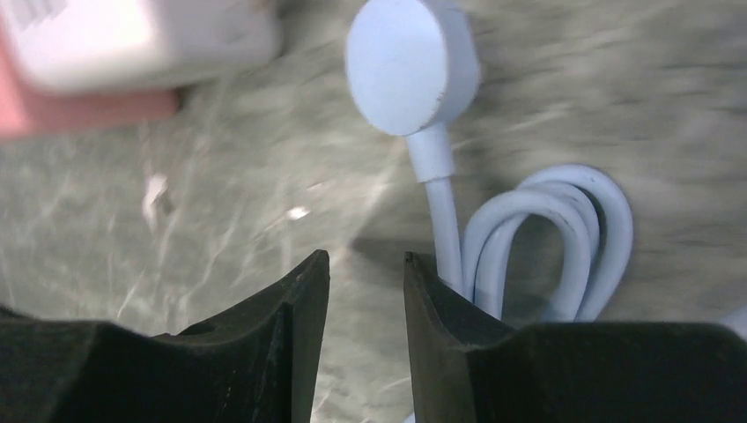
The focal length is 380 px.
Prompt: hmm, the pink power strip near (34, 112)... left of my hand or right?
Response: left

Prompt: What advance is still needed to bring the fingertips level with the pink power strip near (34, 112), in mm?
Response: approximately 17 millimetres

